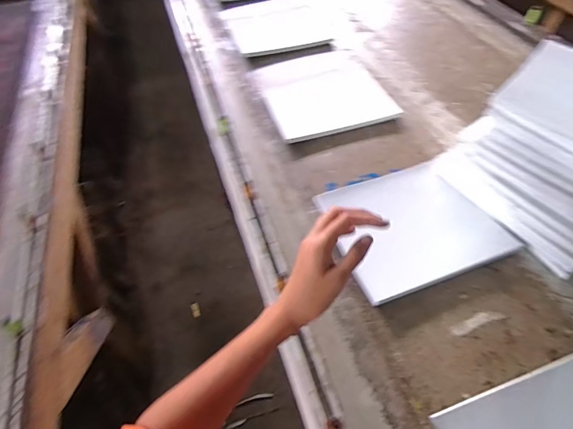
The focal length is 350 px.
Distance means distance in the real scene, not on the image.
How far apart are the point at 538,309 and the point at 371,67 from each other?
0.68 meters

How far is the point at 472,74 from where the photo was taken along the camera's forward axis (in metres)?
0.87

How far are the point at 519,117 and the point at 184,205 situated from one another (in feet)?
4.95

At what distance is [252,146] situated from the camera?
0.74 meters

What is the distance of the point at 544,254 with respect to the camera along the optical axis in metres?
0.56

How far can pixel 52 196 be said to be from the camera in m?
0.75

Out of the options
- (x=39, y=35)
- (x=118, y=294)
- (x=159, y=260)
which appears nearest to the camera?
(x=39, y=35)

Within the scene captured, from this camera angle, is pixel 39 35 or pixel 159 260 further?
pixel 159 260

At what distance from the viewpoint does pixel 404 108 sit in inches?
32.01

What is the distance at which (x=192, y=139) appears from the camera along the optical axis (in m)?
1.85

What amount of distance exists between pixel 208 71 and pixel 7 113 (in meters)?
0.62

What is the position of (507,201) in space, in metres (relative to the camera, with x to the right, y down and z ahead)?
(0.351, -0.021, 0.565)

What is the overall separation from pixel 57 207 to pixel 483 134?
0.83 m

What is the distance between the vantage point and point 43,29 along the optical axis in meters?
1.28

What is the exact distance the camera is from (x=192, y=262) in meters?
1.51

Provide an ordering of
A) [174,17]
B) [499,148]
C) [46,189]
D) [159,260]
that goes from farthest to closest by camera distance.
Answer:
1. [159,260]
2. [174,17]
3. [46,189]
4. [499,148]

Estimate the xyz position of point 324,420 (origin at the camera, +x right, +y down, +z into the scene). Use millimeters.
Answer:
(45, 247, 425)

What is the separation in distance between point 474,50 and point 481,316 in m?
0.71

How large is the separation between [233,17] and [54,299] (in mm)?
956

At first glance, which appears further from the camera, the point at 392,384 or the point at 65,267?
the point at 65,267

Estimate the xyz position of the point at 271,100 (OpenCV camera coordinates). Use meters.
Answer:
(-0.036, -0.277, 0.864)

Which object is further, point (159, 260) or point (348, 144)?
point (159, 260)

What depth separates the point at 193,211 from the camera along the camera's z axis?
1.77 metres
